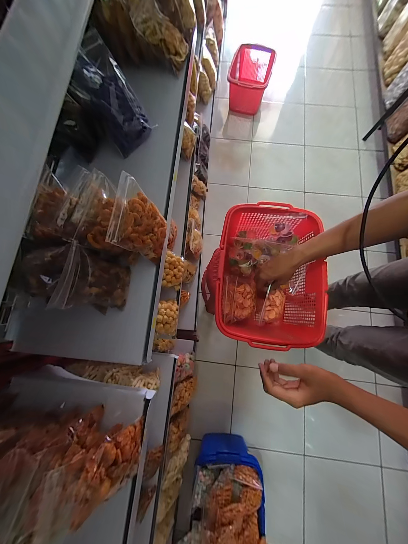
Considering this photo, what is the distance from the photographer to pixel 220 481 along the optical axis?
0.768m

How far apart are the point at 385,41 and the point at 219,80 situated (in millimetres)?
1333

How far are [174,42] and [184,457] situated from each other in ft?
4.782

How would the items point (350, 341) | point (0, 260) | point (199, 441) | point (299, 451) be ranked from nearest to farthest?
point (350, 341) < point (0, 260) < point (199, 441) < point (299, 451)

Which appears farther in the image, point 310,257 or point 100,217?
point 310,257

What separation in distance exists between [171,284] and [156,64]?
593mm

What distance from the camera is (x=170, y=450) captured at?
76.9 cm

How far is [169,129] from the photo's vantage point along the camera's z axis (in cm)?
57.4

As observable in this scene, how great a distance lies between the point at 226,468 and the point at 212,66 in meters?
2.422

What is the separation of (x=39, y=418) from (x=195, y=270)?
86.7 cm

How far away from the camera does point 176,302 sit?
642 millimetres

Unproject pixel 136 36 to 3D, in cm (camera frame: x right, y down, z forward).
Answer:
(-16.1, -56.0, 43.9)

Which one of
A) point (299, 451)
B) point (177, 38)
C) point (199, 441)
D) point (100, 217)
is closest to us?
point (100, 217)

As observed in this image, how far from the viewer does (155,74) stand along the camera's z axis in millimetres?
494

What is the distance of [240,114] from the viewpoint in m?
1.578

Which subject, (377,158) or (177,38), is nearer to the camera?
(177,38)

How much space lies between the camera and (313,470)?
1049mm

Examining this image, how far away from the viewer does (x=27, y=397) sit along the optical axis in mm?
325

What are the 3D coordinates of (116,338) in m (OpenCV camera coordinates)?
(-0.169, 0.128, 0.359)

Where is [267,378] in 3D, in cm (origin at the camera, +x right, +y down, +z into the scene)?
(13.1, 21.9, 38.0)

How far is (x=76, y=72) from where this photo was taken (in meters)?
0.370

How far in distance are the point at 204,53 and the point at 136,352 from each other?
1881 mm

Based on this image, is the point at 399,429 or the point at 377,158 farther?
the point at 377,158
